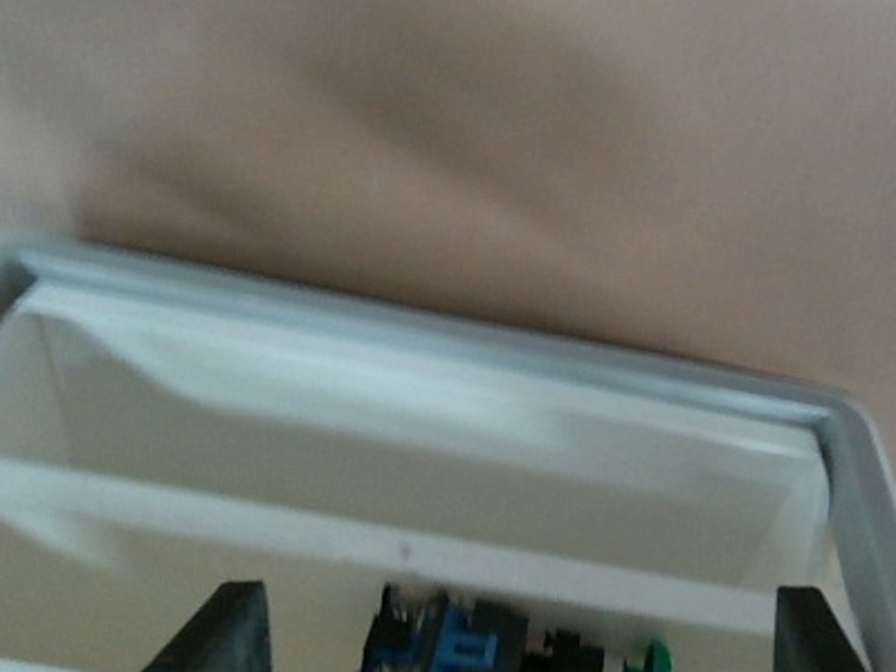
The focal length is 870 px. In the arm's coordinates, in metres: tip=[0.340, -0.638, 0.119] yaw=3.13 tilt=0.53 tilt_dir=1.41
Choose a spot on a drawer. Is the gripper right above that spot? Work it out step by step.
Drawer: pixel (416, 432)
Where the gripper would land: (577, 269)
Offset right in the image ≈ -0.052 m
Offset up in the image ≈ -0.051 m
Image right, in the arm's axes = (cos(yaw), sin(yaw)) = (cos(3.13), sin(3.13)) = (-1.000, 0.012)
Image up, in the arm's axes = (-sin(yaw), cos(yaw)) = (-0.012, -1.000)
Move = offset right × image right + offset up × image up = -0.052 × (-1.000, 0.012) + (-0.051) × (-0.012, -1.000) = (0.053, 0.050) m
New position = tip + move = (0.340, -0.638) + (0.053, 0.050) = (0.393, -0.588) m
Distance to move = √(0.053² + 0.050²) = 0.073 m
Lined up (within 0.02 m)? 0.073 ≥ 0.02, so no
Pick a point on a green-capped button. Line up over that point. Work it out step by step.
Green-capped button: pixel (526, 668)
Where the gripper would land: (577, 269)
Offset right in the image ≈ -0.005 m
Offset up in the image ≈ -0.052 m
Image right, in the arm's axes = (cos(yaw), sin(yaw)) = (cos(3.13), sin(3.13)) = (-1.000, 0.012)
Image up, in the arm's axes = (-sin(yaw), cos(yaw)) = (-0.012, -1.000)
Move = offset right × image right + offset up × image up = -0.005 × (-1.000, 0.012) + (-0.052) × (-0.012, -1.000) = (0.006, 0.052) m
New position = tip + move = (0.340, -0.638) + (0.006, 0.052) = (0.346, -0.586) m
Distance to move = √(0.006² + 0.052²) = 0.052 m
Lined up before moving (within 0.02 m)? 0.052 ≥ 0.02, so no
